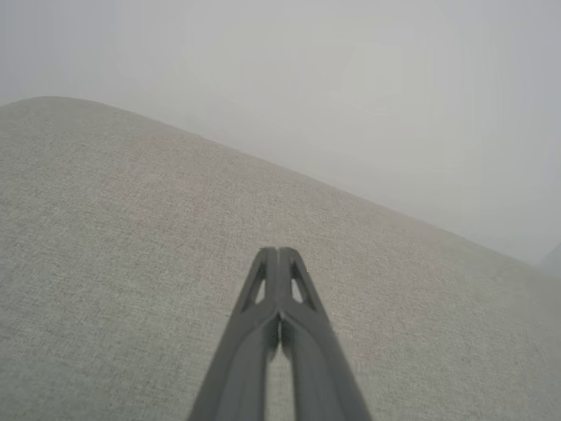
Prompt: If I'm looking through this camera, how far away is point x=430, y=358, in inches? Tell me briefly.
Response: In this image, the depth of point x=430, y=358 is roughly 10.7 inches.

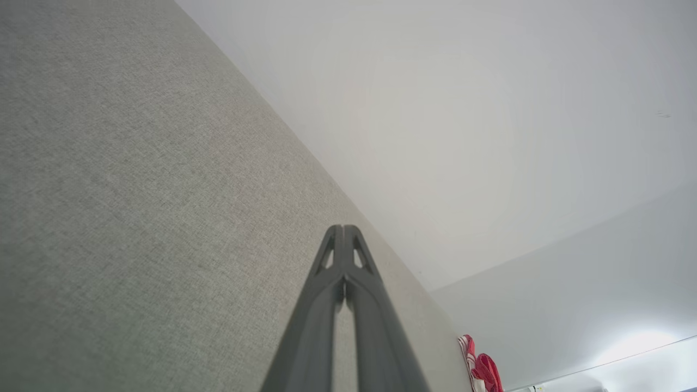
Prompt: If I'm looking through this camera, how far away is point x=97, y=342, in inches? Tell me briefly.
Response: In this image, the depth of point x=97, y=342 is roughly 5.3 inches.

